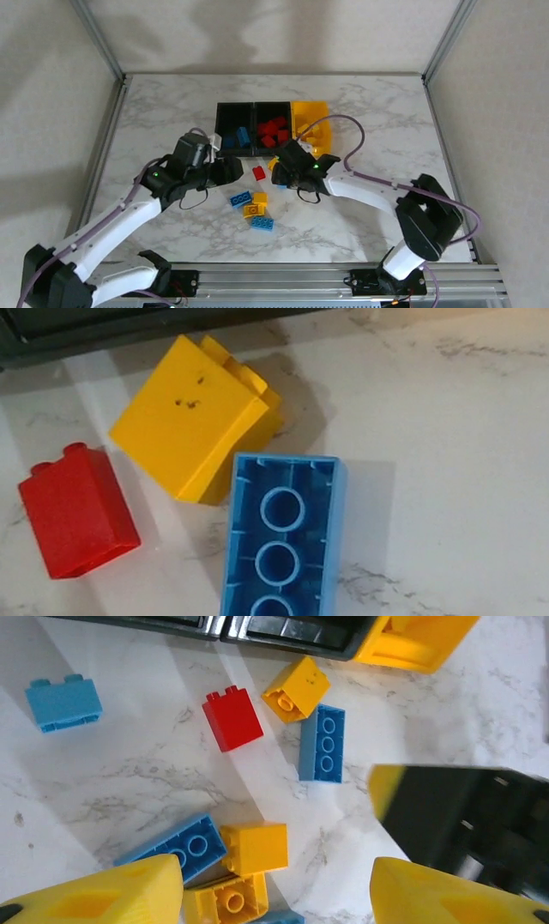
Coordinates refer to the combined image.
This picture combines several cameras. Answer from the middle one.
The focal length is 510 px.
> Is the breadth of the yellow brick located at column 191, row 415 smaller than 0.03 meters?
No
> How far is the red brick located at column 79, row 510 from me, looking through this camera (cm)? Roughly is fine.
Roughly 18 centimeters from the viewpoint.
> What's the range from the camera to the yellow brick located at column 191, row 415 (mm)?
About 148 millimeters from the camera.
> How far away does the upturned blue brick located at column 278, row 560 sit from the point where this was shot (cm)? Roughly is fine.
Looks like 15 centimeters.
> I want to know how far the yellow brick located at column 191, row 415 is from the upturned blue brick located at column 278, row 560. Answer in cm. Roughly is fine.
Straight line: 5 centimeters.
